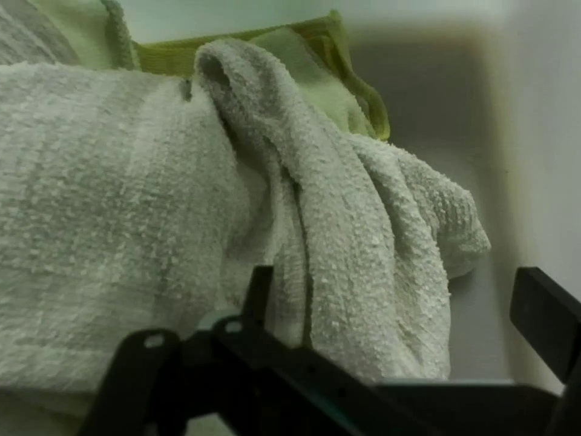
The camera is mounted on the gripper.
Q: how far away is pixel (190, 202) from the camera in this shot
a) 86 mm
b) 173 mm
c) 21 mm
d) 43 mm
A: b) 173 mm
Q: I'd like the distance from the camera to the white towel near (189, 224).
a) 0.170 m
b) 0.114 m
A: a) 0.170 m
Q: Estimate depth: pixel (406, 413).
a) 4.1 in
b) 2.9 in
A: b) 2.9 in
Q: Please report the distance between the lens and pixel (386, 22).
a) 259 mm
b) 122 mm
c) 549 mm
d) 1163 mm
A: a) 259 mm
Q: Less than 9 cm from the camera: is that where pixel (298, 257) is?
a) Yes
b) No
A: b) No
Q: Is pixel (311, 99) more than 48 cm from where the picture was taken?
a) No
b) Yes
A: a) No
